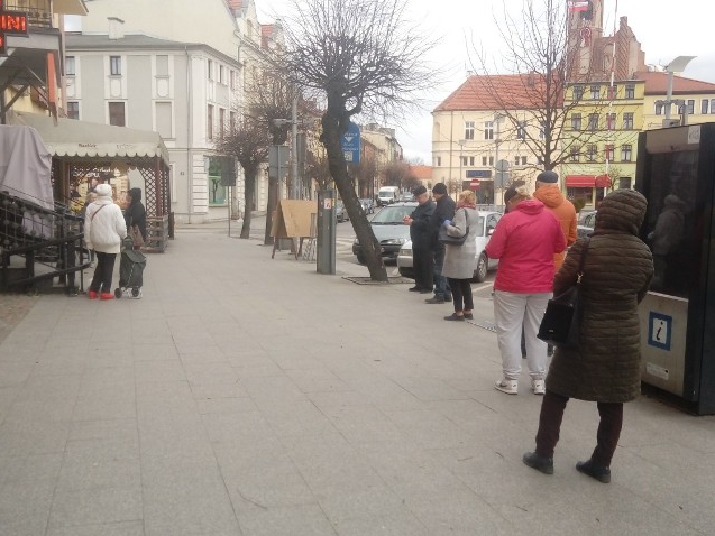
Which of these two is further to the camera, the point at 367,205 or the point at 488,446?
the point at 367,205

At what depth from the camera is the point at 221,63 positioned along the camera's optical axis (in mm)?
54027

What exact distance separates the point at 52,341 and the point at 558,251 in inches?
213

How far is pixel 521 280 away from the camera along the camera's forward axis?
6.51 metres

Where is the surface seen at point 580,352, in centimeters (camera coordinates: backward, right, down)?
(-463, 127, 48)

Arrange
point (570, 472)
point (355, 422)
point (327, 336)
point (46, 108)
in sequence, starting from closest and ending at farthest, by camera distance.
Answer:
point (570, 472) < point (355, 422) < point (327, 336) < point (46, 108)

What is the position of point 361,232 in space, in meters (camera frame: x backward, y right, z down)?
(-15.82, 0.09, -0.69)

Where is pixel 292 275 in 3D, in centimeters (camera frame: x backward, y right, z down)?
(-1687, -136, 15)

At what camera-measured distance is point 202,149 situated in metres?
51.5

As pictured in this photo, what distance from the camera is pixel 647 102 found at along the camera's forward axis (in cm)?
7356

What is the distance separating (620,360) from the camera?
180 inches

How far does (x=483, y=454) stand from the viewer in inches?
203

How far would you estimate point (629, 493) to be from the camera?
458 centimetres

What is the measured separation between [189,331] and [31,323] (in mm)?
2026

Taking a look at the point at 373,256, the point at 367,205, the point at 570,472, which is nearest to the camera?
the point at 570,472

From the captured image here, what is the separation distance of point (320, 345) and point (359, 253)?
11425mm

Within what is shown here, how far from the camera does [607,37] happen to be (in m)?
30.1

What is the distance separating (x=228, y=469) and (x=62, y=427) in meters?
1.49

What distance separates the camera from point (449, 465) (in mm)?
4921

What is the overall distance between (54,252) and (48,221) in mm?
507

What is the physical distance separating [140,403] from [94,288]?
6.49 metres

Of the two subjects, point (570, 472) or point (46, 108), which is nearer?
point (570, 472)

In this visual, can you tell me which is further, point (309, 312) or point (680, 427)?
point (309, 312)
